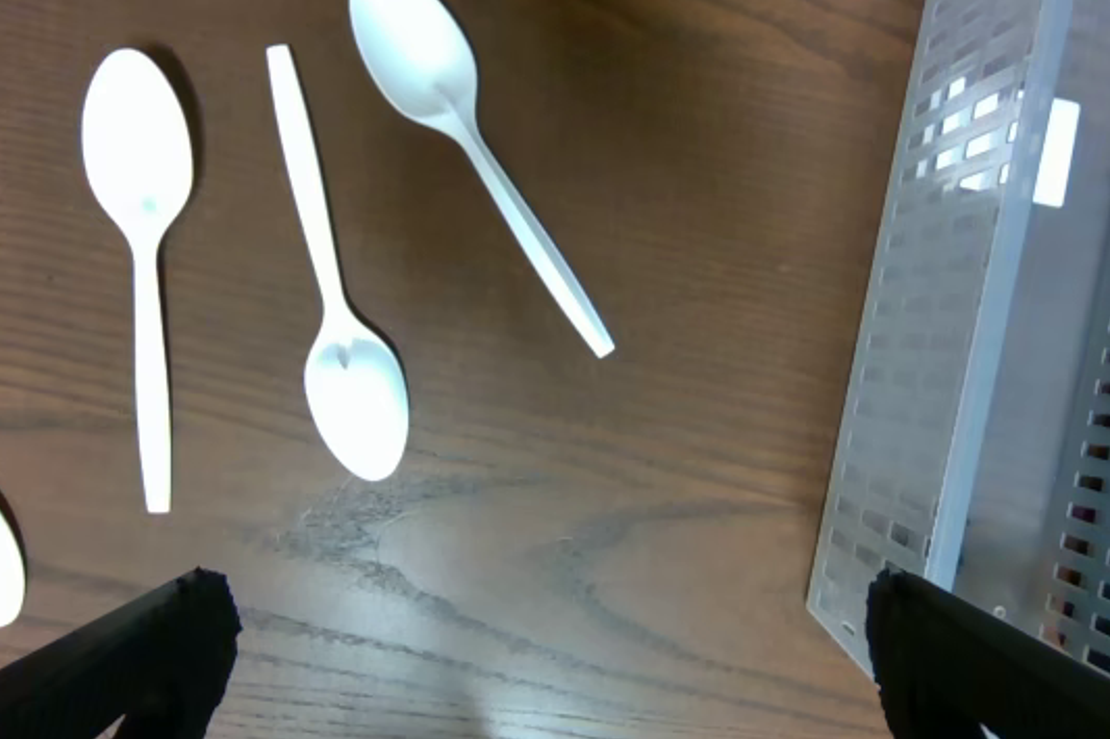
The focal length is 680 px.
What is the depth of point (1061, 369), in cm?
29.4
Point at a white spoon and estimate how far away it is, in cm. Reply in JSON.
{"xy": [407, 34], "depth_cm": 25.3}
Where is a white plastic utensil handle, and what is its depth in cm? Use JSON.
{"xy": [153, 367], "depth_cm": 25.4}
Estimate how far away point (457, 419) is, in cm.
26.9
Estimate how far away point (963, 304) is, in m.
0.217
